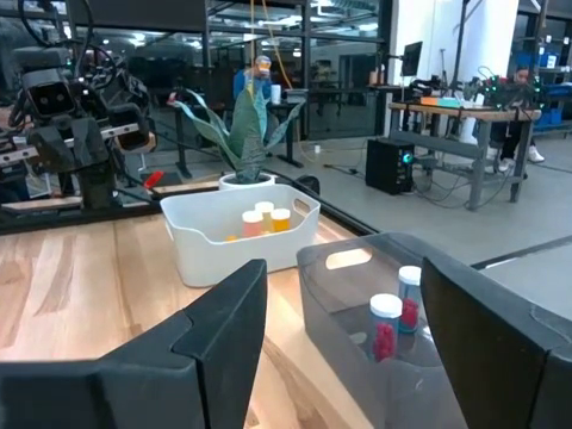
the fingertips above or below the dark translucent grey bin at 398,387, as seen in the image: above
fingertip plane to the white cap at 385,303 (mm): 176
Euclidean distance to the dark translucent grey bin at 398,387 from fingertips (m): 0.172
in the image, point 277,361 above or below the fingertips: below
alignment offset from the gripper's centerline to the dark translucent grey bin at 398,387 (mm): 42 to the right / 136 down
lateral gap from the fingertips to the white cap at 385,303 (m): 0.046 to the right
